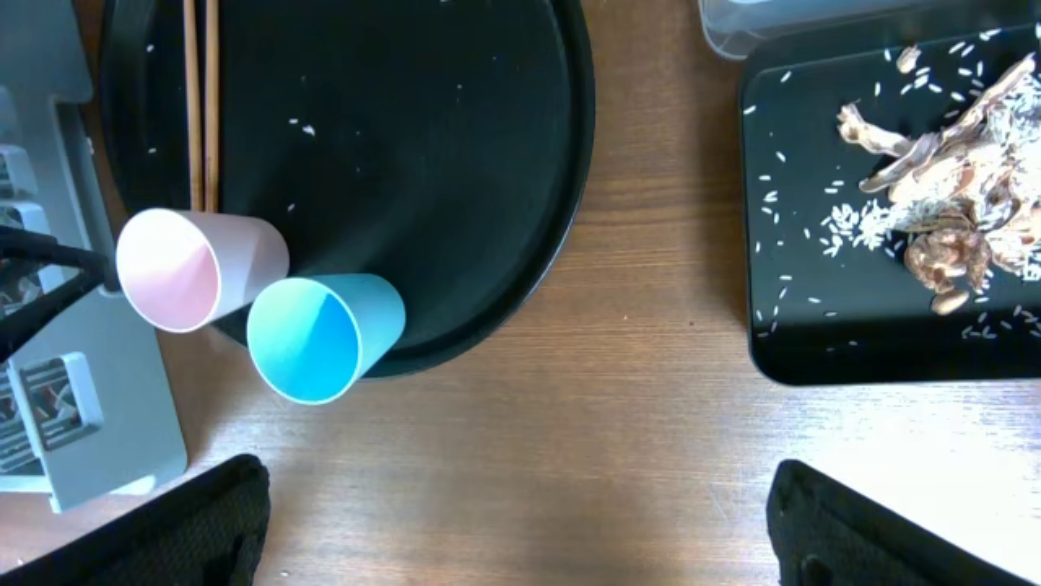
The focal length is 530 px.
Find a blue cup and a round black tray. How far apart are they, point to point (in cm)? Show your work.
Blue cup: at (327, 319), depth ≈ 37.1 cm
Round black tray: at (425, 196), depth ≈ 36.2 cm
Offset in the image plane ≈ 11.0 cm
Depth offset = 37.1 - 36.2 = 0.9 cm
Straight-line distance = sqrt(offset in the image plane^2 + depth offset^2) = sqrt(11.0^2 + 0.9^2) = 11.0 cm
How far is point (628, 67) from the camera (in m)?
0.320
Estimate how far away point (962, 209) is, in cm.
28.5
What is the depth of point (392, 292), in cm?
36.9
